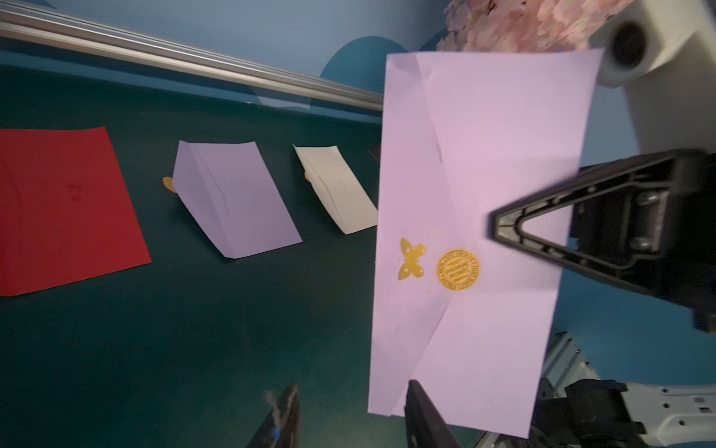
**Question:** What left/right and up/down correction puts the gold butterfly sticker at (411, 258) dead ahead of the jaws? [cm]
**Answer:** right by 3.5, up by 1.3

**Question:** By how much, and which way, is the round gold seal at (457, 269) off to the side of the gripper? [cm]
**Answer:** right by 6.2

**Question:** Measured only along the gripper's pointing direction, how far away from the fingertips is the gold butterfly sticker at (411, 258)? [cm] Leave out the unit.
**Answer:** 6.8

**Question:** Robot, is the envelope at (483, 174) under 5 centimetres from your finger tips?
**Answer:** No.

**Question:** how far up or down should you move the gripper, in its own frame, to line up on the round gold seal at (457, 269)? [cm]
**Answer:** up by 0.8

**Question:** From the fingertips, how far forward (along the gripper axis) is the round gold seal at (457, 269)? [cm] Leave out the unit.
**Answer:** 6.4

